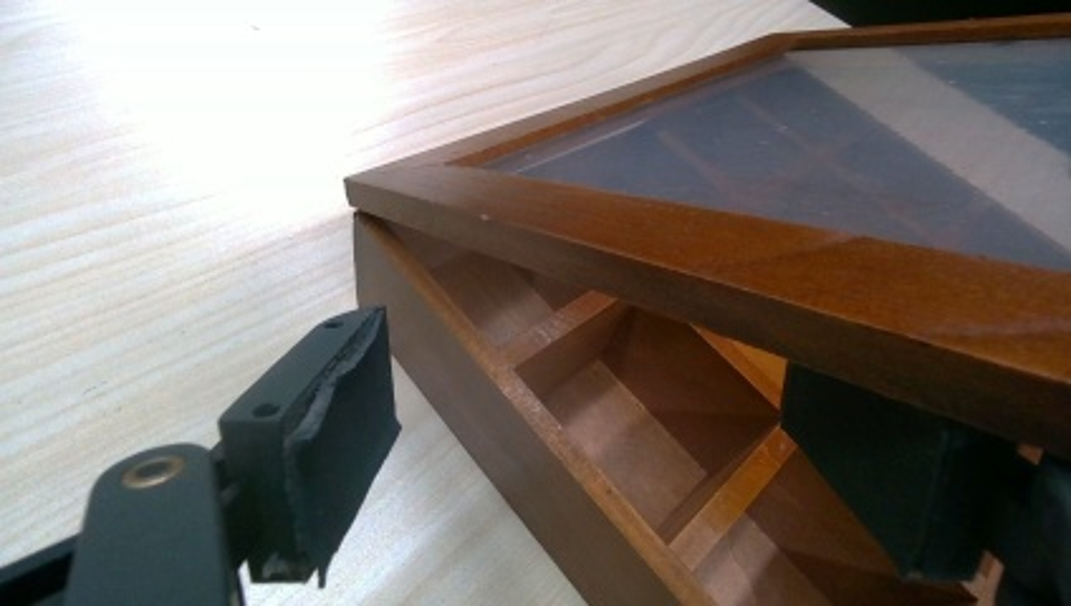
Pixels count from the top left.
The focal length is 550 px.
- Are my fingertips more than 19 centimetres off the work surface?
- No.
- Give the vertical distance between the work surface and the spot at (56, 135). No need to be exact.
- About 0 centimetres.
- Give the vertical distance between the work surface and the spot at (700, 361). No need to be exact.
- About 4 centimetres.
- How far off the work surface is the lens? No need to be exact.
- About 18 centimetres.
